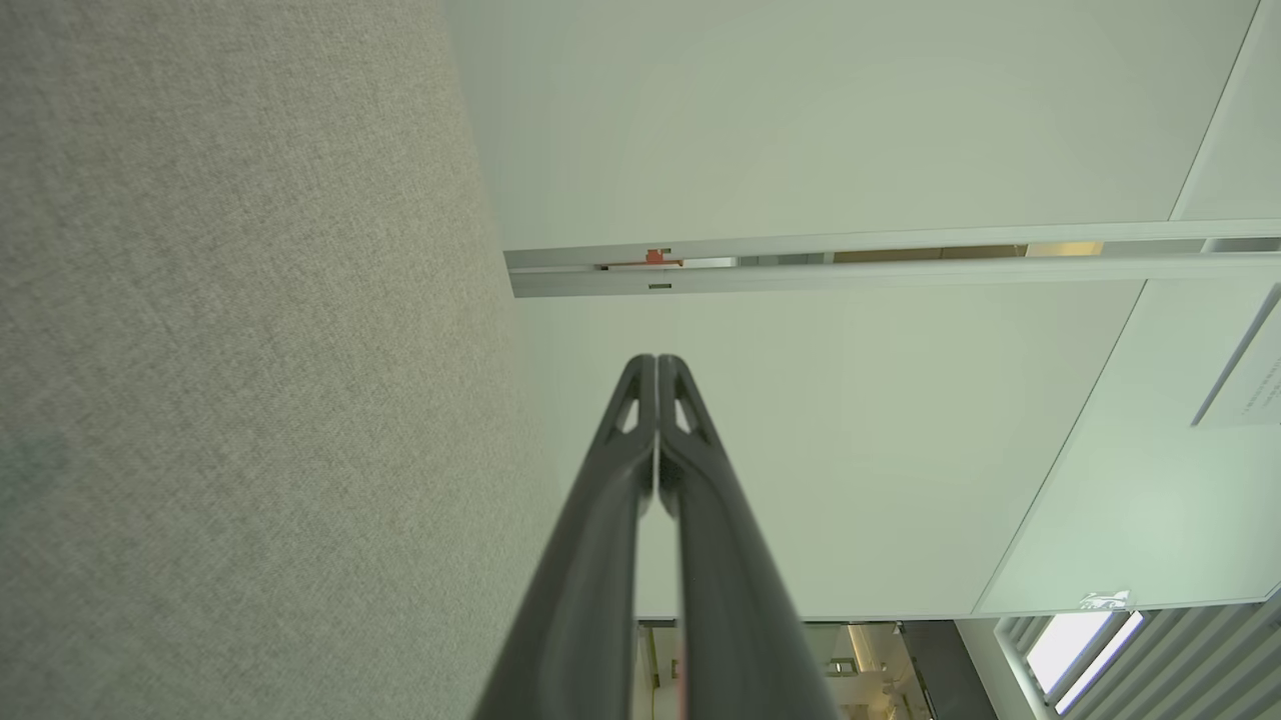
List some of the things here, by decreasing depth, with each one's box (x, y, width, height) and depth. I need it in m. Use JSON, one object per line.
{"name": "white partition panel", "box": [517, 281, 624, 338], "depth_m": 0.913}
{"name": "white partition panel", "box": [446, 0, 810, 250], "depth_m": 0.649}

